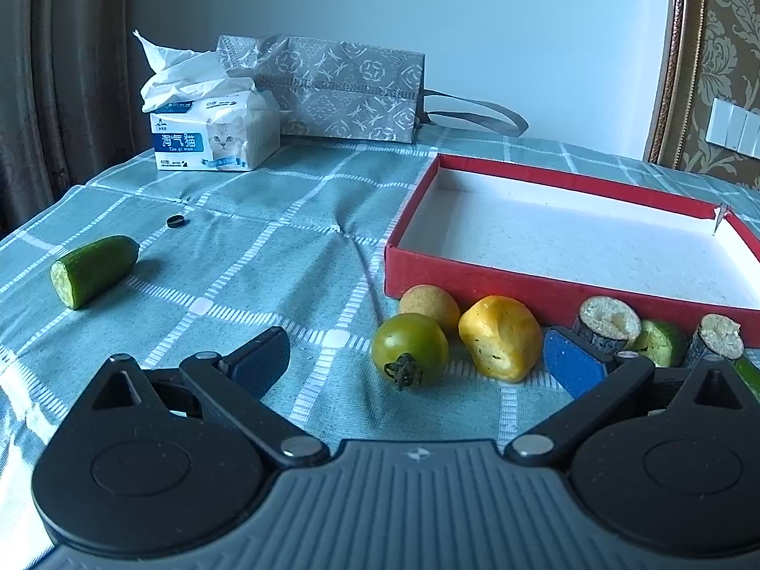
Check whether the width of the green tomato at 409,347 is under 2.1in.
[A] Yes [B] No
A
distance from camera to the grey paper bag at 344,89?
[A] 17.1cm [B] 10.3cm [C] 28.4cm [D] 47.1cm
D
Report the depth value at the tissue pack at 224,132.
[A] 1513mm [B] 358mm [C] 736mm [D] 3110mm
B
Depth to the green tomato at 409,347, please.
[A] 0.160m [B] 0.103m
A
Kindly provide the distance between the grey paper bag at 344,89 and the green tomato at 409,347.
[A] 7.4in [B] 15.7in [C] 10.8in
B
